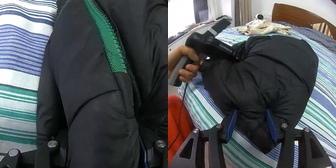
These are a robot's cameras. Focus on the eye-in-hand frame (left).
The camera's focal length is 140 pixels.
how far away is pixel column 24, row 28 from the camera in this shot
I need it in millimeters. 132 millimeters
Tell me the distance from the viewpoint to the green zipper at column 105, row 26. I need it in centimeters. 8.9 centimeters
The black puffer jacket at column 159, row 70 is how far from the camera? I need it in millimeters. 97 millimeters
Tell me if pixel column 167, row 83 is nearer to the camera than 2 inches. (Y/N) N
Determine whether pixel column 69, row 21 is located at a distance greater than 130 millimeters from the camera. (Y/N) N
